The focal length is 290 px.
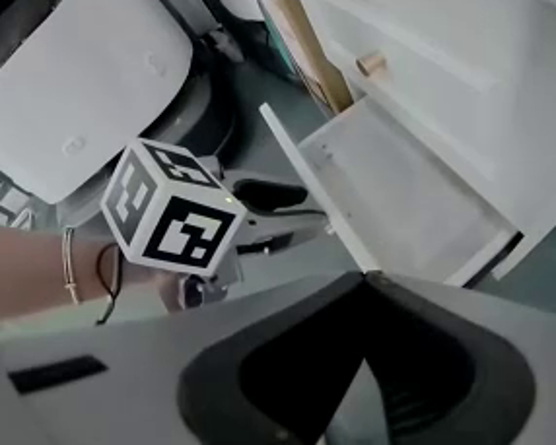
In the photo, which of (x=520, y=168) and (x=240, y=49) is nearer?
(x=520, y=168)

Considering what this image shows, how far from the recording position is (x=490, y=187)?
21.3 cm

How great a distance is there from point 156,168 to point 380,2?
19.9 cm

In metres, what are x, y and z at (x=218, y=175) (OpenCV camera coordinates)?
(-0.057, -0.043, 0.289)

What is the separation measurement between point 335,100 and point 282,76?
0.404 meters

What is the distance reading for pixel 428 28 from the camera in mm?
138

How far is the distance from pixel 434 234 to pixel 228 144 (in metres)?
0.613

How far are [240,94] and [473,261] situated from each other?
933mm

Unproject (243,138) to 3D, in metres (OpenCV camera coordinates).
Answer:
(-0.111, -0.249, 0.899)

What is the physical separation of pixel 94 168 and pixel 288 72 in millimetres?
566

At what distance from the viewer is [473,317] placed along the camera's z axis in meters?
0.072

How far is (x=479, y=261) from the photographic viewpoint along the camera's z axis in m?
0.317

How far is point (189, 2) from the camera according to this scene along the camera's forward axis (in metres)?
1.098

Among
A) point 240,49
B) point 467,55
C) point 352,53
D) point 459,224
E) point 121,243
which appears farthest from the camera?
point 240,49

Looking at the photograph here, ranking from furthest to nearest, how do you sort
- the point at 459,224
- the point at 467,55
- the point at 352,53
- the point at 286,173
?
the point at 286,173
the point at 459,224
the point at 352,53
the point at 467,55

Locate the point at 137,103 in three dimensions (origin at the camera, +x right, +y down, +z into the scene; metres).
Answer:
(-0.347, -0.258, 0.668)

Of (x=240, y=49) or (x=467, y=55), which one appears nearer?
(x=467, y=55)

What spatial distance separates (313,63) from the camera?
0.444 metres

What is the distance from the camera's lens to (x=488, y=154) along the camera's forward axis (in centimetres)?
18.1

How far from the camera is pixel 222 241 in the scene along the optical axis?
23.8 cm

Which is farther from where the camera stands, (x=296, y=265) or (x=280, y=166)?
(x=280, y=166)

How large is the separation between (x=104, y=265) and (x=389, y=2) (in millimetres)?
307

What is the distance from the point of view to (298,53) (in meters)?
0.484
